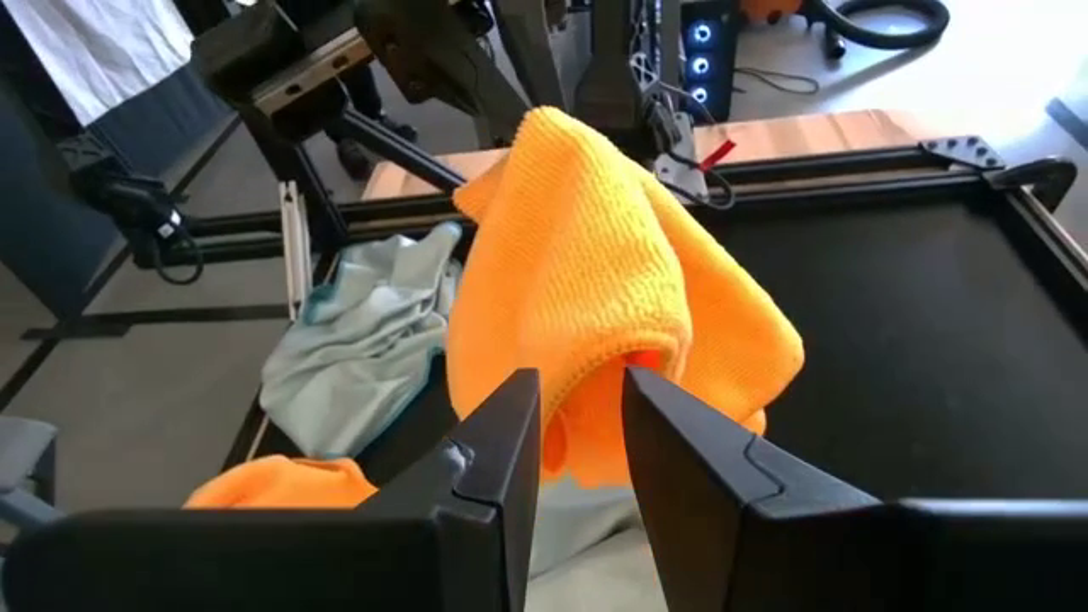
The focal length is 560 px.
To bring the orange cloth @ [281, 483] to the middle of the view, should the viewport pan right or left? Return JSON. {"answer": "left"}
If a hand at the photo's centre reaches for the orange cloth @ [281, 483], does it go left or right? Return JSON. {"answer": "left"}
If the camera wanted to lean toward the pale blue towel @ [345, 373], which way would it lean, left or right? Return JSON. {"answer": "left"}
